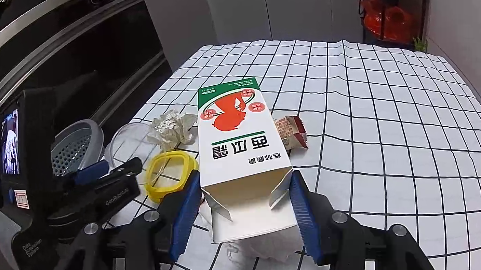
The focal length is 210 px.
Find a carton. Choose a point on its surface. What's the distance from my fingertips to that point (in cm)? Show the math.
Where the fingertips would meet: at (247, 186), depth: about 12.9 cm
Carton: at (246, 168), depth: about 10.6 cm
Forward = object depth - fingertip depth = 10.6 - 12.9 = -2.3 cm
Right of the fingertips: about 0.0 cm
Down from the fingertips: about -1.6 cm
Distance = sqrt(forward^2 + right^2 + down^2) = sqrt((-2.3)^2 + 0.0^2 + (-1.6)^2) = 2.8 cm
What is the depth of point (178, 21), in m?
0.885
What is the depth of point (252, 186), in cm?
10.8
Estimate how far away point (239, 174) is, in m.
0.104
